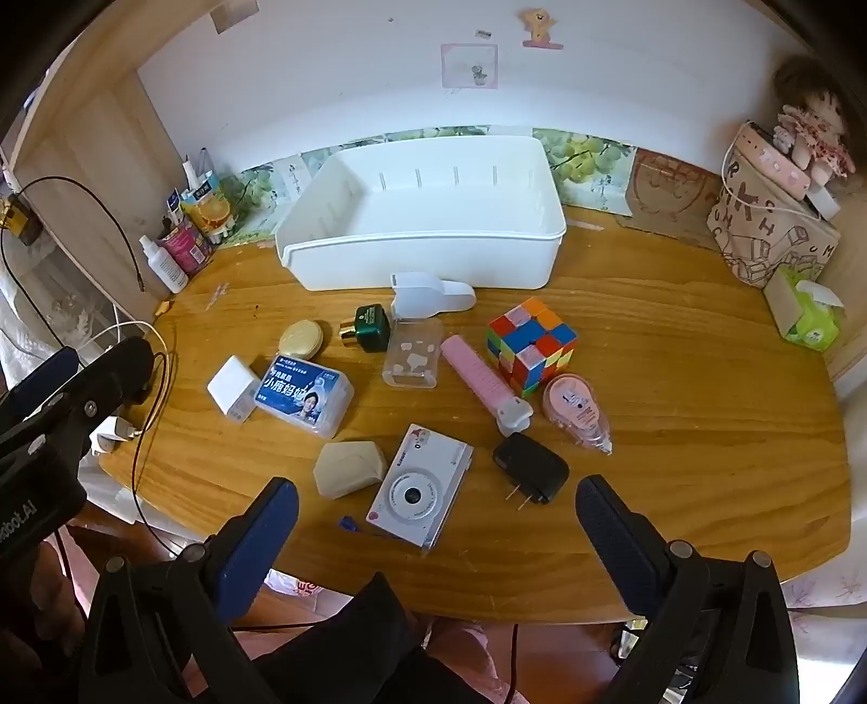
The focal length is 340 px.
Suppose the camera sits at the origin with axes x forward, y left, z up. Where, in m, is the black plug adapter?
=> (0.243, -0.075, -0.067)
